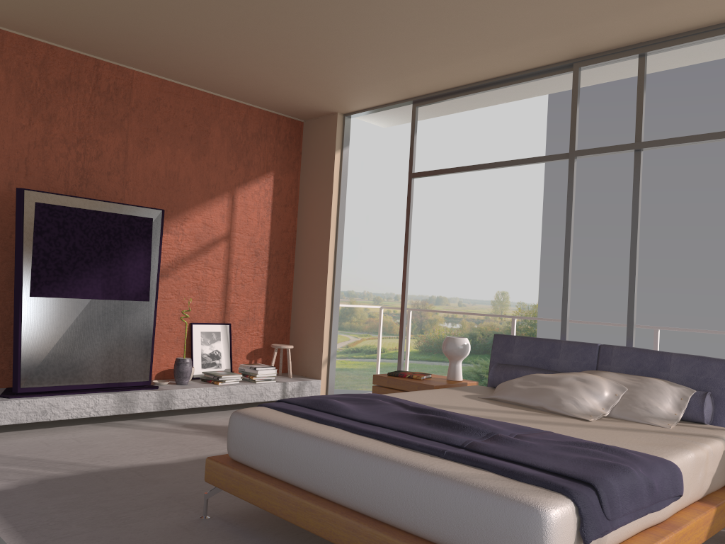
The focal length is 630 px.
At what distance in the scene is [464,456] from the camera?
2413 millimetres

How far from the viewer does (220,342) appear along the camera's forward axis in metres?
6.43

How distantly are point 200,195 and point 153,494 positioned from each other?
3.46 metres

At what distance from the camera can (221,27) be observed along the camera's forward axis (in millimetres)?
4782

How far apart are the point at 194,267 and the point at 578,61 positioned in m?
3.96

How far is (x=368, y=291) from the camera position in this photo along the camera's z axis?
23784 millimetres

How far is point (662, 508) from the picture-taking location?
2505mm

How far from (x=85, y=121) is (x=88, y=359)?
2.08 m

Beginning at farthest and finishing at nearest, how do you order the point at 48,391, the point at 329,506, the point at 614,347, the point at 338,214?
1. the point at 338,214
2. the point at 48,391
3. the point at 614,347
4. the point at 329,506

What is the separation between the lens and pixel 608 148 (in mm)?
4729

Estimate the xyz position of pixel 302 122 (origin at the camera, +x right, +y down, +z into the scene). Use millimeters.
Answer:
(-687, -1710, 7206)

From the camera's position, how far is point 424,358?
23892mm

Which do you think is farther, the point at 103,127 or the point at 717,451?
the point at 103,127

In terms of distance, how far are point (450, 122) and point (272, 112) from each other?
1838cm

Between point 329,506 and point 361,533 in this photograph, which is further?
point 329,506

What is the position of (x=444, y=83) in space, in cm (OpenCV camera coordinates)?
(75, -171, 570)

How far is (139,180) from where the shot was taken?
5850mm

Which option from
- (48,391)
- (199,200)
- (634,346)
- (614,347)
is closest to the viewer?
(614,347)

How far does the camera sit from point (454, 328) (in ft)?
78.9

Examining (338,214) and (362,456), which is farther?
(338,214)

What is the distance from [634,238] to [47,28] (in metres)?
4.82

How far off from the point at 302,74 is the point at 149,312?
252 centimetres

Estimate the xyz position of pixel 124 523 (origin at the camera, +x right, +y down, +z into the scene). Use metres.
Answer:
(-1.17, 1.24, 3.08)
